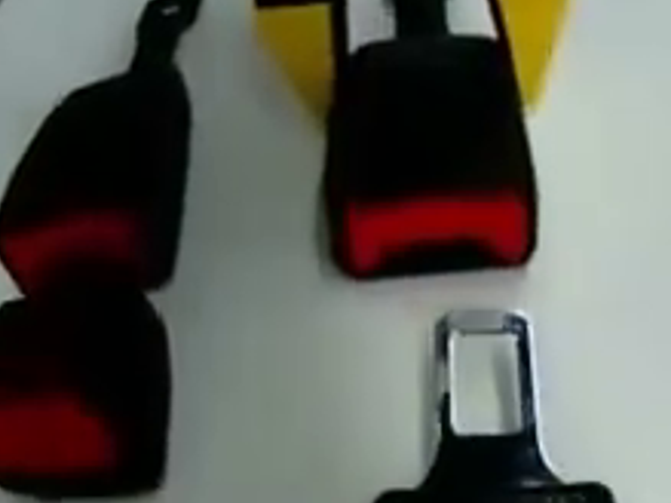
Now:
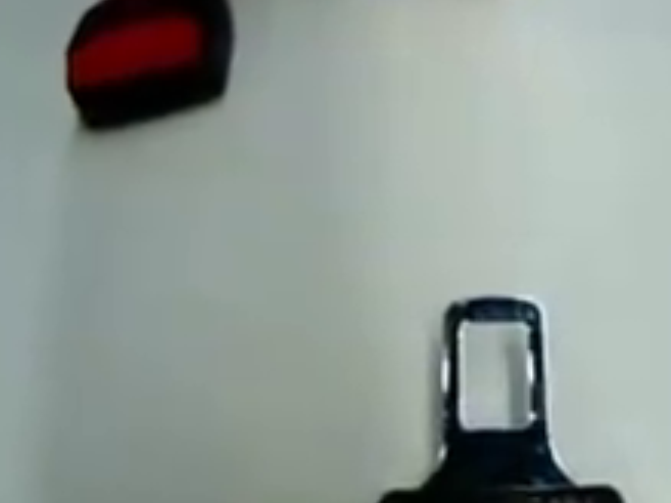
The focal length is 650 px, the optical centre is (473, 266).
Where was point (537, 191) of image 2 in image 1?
out of view
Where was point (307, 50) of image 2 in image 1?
[267, 411]
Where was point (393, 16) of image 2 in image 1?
[381, 360]
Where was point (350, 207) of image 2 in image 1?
out of view
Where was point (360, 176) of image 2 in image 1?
out of view
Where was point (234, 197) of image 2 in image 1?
out of view
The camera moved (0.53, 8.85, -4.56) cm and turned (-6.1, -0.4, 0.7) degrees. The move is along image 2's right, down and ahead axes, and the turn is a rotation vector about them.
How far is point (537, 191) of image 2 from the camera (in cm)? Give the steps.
Match in image 1: out of view, so can't triangulate
Depth by eye ≈ 16.8 cm
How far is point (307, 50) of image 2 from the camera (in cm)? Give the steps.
Match in image 1: (267, 411)
Lens distortion: too large to triangulate
Depth by eye ≈ 19.5 cm
